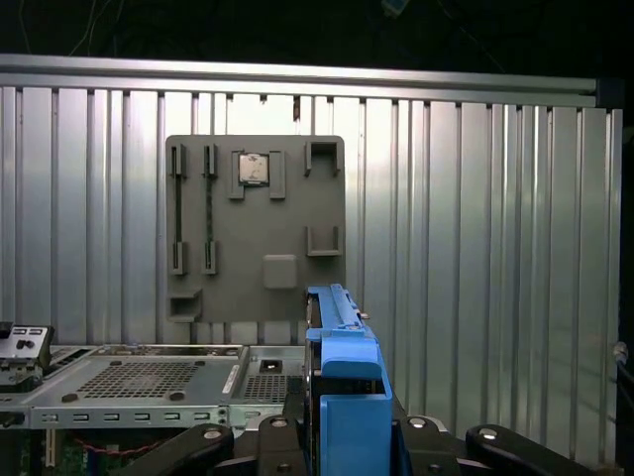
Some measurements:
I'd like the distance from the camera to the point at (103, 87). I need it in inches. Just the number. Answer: 17.6
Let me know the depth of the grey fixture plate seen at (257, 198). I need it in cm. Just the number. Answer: 45.3
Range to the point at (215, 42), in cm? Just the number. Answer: 126.2
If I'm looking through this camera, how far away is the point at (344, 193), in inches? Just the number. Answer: 18.2
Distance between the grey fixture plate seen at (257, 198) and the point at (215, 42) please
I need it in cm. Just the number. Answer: 104.0
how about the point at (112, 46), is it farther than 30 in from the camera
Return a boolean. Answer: True
